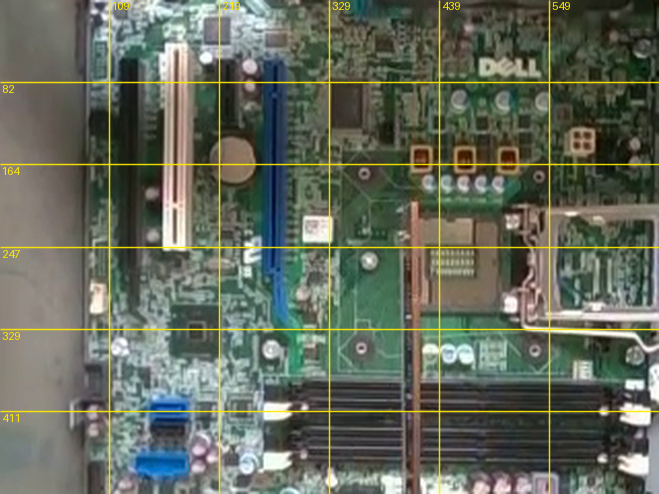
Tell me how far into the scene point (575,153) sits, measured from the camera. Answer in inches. 13.5 in.
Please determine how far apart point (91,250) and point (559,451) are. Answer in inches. 8.6 in.
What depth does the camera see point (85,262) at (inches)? 14.1 in.
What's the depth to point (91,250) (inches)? 14.0 in.
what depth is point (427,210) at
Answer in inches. 13.7 in.
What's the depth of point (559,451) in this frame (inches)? 13.4 in.
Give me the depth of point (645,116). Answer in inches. 13.7 in.
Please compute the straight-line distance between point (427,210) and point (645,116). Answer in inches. 4.0 in.
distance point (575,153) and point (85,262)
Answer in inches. 8.5 in.
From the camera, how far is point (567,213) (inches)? 13.3 in.
